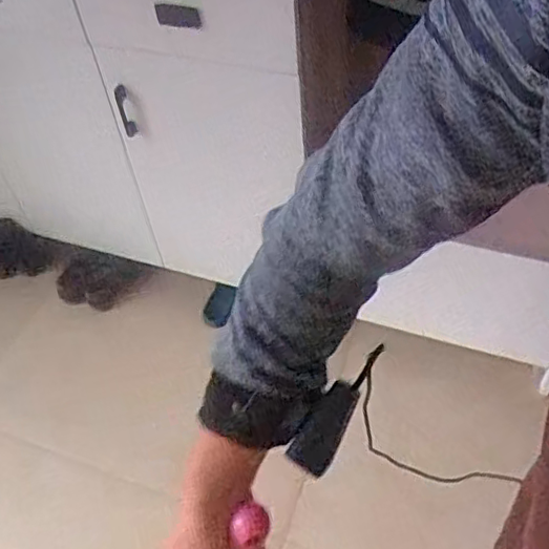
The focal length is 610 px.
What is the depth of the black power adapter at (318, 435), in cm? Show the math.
Edge pixels: (345, 382), (302, 470)
Real size: about 7.3 cm
Size in pixels = sqrt((345 - 302)^2 + (470 - 382)^2) = 98 px
Depth = focal length * real size / size in pixels = 610 * 7.3 / 98 = 45.4 cm
